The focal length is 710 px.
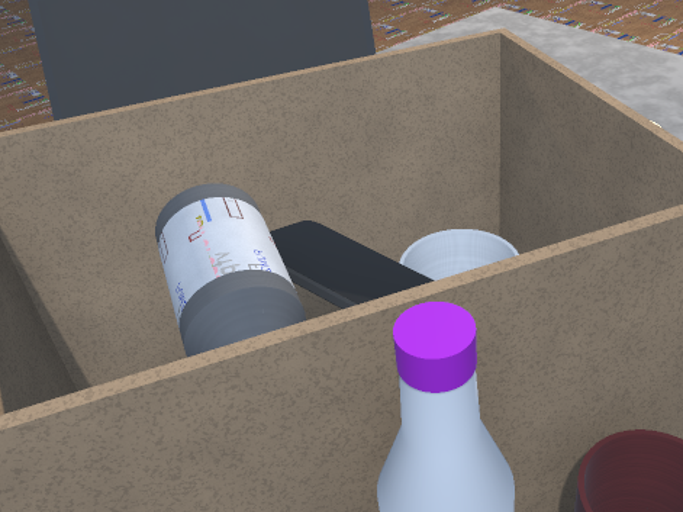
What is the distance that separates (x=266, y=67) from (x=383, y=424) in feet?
1.866

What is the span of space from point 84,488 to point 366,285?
212 millimetres

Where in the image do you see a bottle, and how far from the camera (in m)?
(444, 460), 0.274 m

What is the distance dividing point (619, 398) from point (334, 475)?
159mm

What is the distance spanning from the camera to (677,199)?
14.30 inches

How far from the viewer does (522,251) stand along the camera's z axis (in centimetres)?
58.2

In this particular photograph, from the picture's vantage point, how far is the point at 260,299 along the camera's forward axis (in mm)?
360

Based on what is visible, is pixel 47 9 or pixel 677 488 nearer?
pixel 677 488

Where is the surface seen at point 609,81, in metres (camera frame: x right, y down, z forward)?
(0.364, -0.237, 0.923)

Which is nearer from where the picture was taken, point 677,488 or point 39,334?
point 677,488

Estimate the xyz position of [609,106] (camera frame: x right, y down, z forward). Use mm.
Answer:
(158, -88, 401)

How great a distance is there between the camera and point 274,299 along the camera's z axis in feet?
1.193

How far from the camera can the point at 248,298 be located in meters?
0.358

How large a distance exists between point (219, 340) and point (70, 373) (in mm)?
263

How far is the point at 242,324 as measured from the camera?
354mm

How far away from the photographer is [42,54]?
79.3 centimetres

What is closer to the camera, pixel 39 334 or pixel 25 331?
pixel 25 331

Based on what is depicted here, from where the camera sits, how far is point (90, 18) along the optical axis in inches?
31.05
